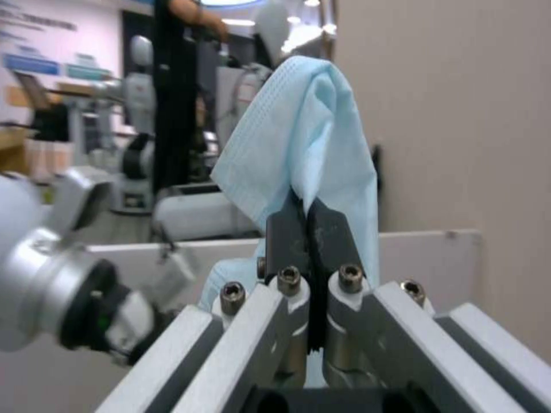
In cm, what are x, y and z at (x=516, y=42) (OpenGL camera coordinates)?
(86.5, 44.5, -100.5)

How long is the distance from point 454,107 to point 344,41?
0.981 m

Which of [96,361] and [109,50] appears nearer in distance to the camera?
[96,361]

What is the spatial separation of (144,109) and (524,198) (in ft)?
7.478

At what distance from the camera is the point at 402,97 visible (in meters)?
1.505

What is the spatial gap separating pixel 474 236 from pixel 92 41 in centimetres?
576.3

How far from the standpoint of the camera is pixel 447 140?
1255 mm

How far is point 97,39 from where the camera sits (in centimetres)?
475.4

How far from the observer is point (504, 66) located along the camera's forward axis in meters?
1.042

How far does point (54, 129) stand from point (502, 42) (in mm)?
3085

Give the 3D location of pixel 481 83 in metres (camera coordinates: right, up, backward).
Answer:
(0.828, 0.373, -1.119)

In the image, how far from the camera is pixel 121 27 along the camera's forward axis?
4909 mm

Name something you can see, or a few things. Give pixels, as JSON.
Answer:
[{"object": "cloth", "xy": [304, 149]}]

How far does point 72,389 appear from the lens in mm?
680

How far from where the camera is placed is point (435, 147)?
1.316 m

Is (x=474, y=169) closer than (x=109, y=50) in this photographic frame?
Yes

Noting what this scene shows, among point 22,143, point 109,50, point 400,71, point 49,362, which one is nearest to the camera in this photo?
point 49,362

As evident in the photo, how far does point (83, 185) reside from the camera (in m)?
0.279
